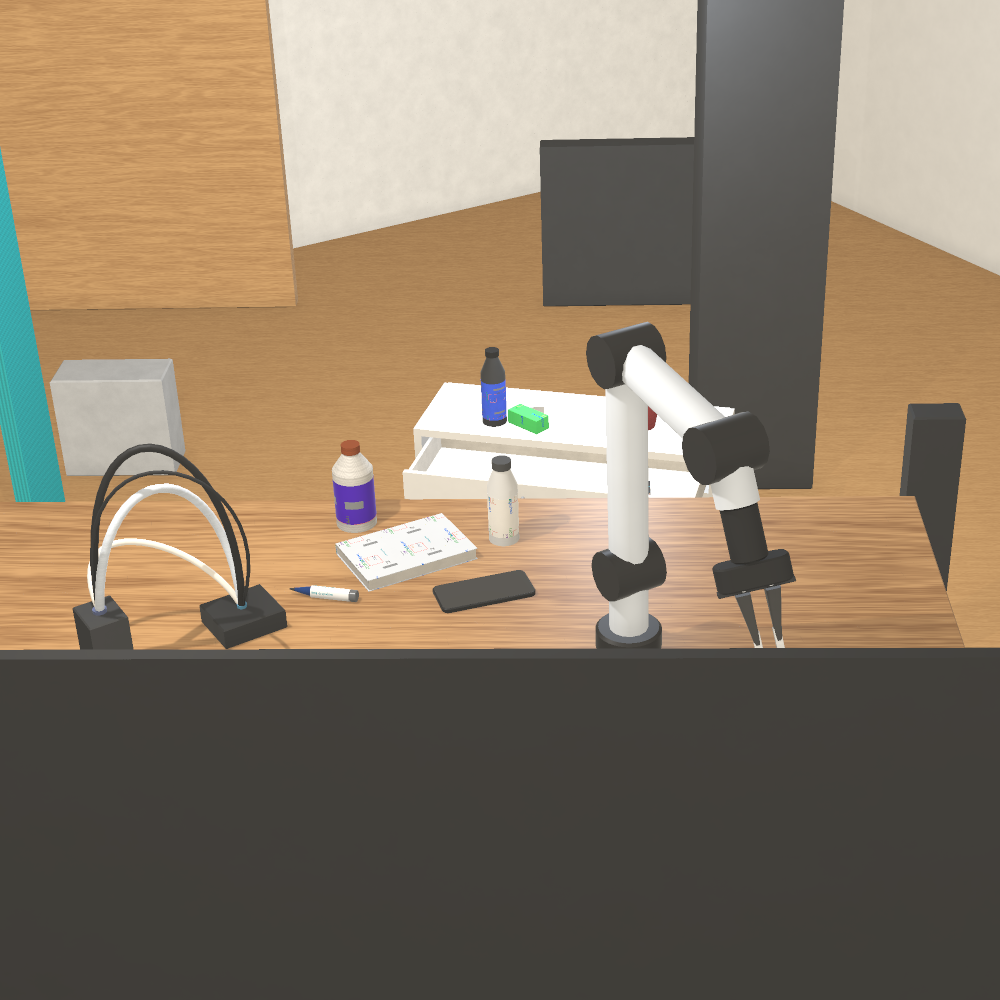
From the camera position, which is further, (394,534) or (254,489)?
(254,489)

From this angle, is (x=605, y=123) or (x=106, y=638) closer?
(x=106, y=638)

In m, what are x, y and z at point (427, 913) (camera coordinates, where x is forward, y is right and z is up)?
(2.202, -0.093, -0.531)

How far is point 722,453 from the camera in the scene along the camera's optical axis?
79.75 inches

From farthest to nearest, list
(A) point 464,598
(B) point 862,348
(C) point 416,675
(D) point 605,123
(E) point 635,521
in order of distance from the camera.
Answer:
(D) point 605,123
(B) point 862,348
(A) point 464,598
(E) point 635,521
(C) point 416,675

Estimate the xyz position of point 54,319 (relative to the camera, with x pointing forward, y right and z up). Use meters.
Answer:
(5.442, -1.414, 0.573)

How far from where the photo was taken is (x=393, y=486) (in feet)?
14.52

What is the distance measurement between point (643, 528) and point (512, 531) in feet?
1.31

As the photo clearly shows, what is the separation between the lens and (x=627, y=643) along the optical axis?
7.864 feet

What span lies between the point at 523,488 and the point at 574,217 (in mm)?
1906

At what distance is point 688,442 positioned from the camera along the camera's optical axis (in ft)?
6.78

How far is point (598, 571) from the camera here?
238.4cm

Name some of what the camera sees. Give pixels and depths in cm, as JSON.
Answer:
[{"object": "phone", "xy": [483, 591], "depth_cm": 257.4}, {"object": "bottle", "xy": [354, 490], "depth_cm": 271.4}]

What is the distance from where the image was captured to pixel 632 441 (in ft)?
7.42

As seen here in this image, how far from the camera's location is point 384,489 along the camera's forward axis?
4.41 metres

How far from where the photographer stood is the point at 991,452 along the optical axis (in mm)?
4475

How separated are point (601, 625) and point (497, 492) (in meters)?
0.32

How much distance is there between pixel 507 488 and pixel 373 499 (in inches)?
9.25
